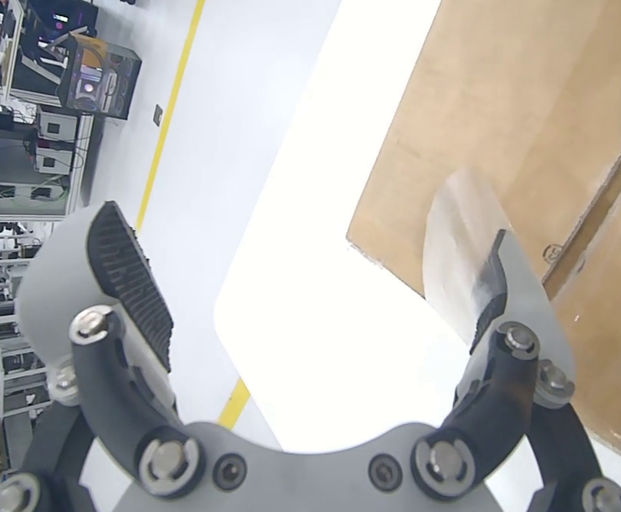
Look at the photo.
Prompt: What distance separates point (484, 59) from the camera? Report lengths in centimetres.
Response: 17.7 centimetres

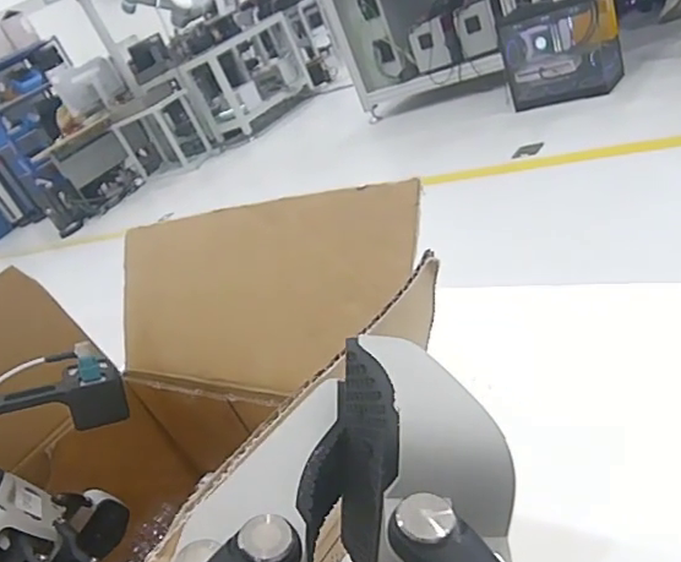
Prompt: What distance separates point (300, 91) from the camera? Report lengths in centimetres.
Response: 558.1 centimetres

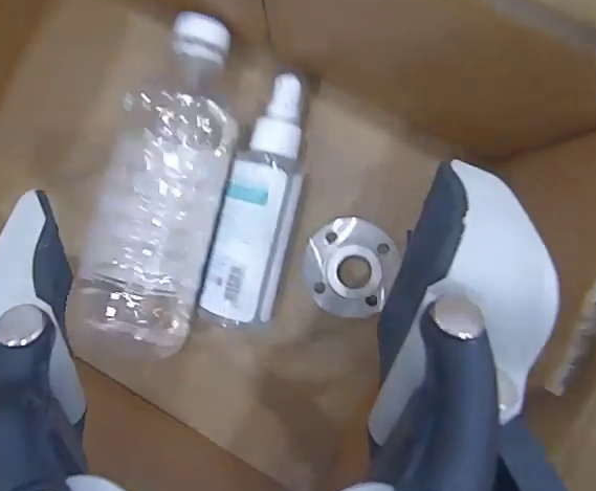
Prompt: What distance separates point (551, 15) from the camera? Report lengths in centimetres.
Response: 13.7 centimetres

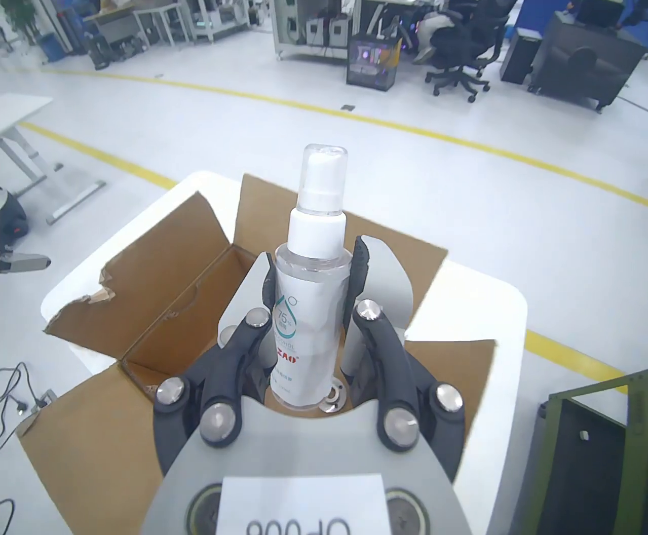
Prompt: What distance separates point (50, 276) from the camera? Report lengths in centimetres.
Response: 126.3 centimetres

